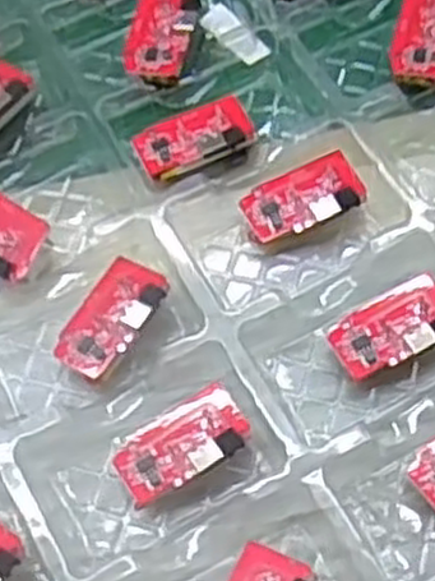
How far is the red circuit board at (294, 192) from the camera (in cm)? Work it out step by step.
Edge pixels: (246, 225), (357, 174)
Physical span ≈ 3.6 cm
Span in pixels = √((357 − 246)² + (225 − 174)²) = 122 px
Focal length ≈ 960 px
Distance = focal length × physical span ÷ span in pixels = 960 × 3.6 ÷ 122 = 28.3 cm
